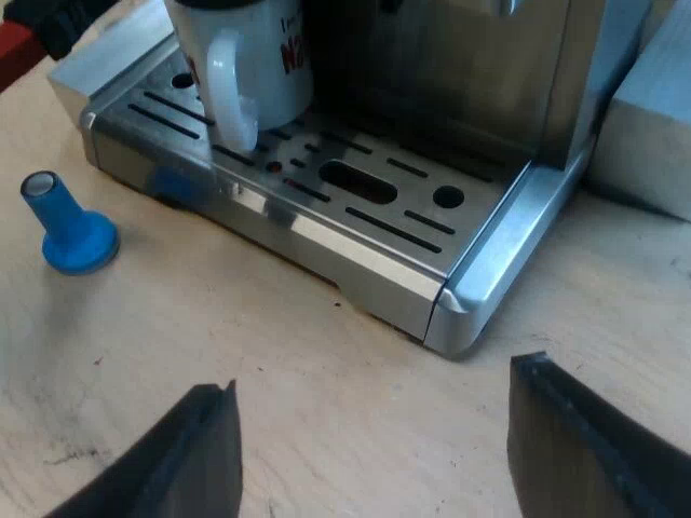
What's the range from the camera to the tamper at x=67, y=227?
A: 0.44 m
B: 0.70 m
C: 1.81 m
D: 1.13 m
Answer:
A
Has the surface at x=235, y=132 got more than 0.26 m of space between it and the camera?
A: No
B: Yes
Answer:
B
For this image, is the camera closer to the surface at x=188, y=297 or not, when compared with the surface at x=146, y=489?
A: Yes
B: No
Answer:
B
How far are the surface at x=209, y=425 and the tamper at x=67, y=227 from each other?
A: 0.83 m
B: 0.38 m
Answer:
B
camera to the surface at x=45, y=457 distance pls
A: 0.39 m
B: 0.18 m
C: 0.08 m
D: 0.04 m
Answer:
A
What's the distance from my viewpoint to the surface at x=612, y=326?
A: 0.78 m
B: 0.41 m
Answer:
B
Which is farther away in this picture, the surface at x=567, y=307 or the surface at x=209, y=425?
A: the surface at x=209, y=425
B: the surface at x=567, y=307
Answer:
B
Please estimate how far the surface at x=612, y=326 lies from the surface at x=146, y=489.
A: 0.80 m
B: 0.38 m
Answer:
B
